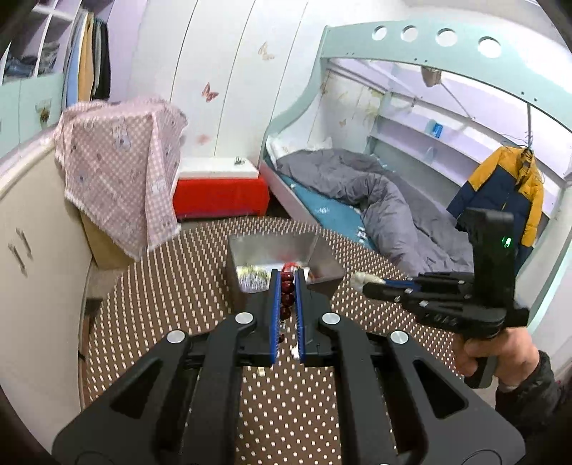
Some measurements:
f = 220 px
distance the point at x=102, y=235 and the open metal box at pixel x=250, y=250

Approx. 993 mm.

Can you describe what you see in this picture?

A hand-held gripper holds a small pale object near an open grey box on a dark polka-dot surface, in a bedroom with a rumpled bed, shelves and hanging clothes.

Which is farther away in this picture, the point at x=188, y=145 or the point at x=102, y=235?

The point at x=188, y=145.

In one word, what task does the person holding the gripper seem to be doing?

Tidying

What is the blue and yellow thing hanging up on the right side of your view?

It is a jacket with a hood.

What's the z-distance of the point at x=385, y=110 from the camera?

Approx. 1909 mm.

How far from the camera would you say the open metal box at pixel x=250, y=250 is?

Approx. 317 mm.

